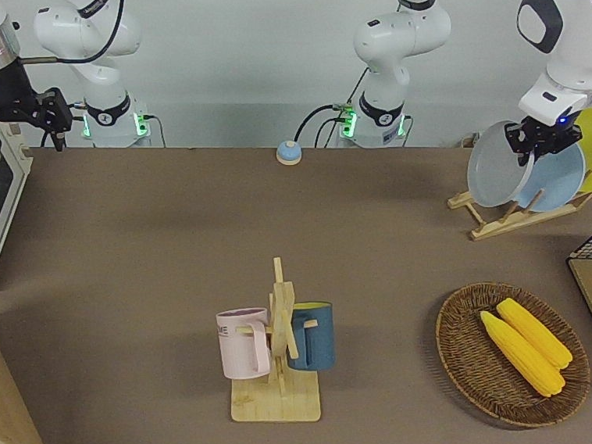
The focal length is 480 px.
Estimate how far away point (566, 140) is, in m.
0.883
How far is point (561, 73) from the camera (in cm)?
74.6
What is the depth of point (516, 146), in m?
0.910
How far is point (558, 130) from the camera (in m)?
0.830
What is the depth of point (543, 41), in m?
0.744
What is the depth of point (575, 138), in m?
0.875
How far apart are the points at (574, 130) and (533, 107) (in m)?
0.164
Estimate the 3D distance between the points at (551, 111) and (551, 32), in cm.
11.8
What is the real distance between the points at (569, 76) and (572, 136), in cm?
17.6
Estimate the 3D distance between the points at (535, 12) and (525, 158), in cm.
29.3
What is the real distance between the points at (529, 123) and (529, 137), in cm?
4.0
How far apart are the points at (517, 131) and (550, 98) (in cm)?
12.6
